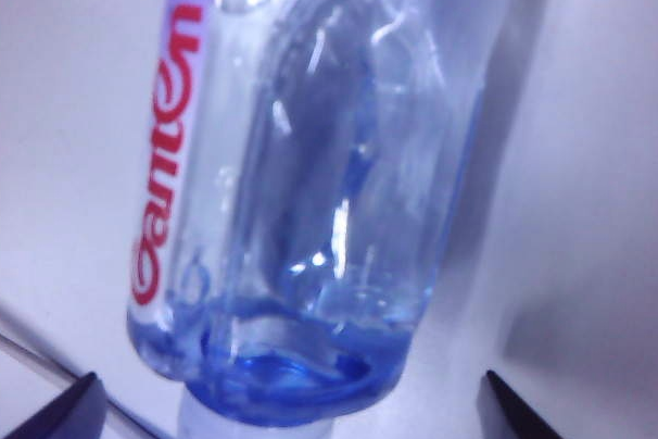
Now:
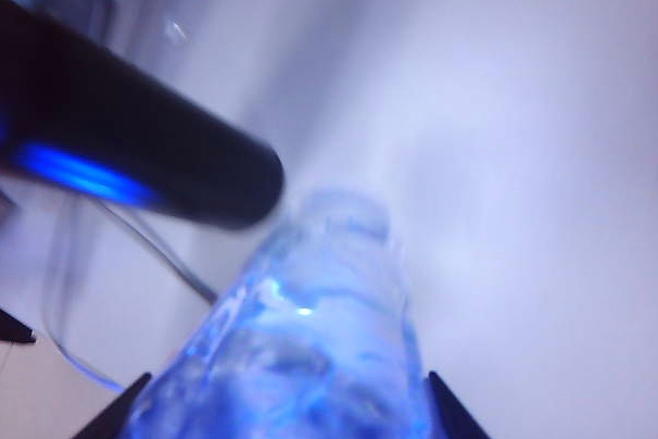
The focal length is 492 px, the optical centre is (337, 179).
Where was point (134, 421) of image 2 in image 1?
on the gripper
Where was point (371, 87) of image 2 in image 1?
out of view
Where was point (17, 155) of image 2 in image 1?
out of view
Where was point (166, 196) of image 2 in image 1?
out of view
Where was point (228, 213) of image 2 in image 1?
out of view
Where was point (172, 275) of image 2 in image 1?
out of view
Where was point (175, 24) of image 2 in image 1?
out of view
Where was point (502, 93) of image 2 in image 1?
out of view
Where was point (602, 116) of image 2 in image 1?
out of view
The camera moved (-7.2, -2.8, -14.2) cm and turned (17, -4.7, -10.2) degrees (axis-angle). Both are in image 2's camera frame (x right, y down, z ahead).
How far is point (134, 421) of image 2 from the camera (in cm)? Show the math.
In image 1: it moves with the camera, so can't triangulate
Depth by eye ≈ 8.1 cm
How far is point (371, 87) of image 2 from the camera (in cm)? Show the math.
In image 1: out of view, so can't triangulate
Depth by eye ≈ 31.3 cm
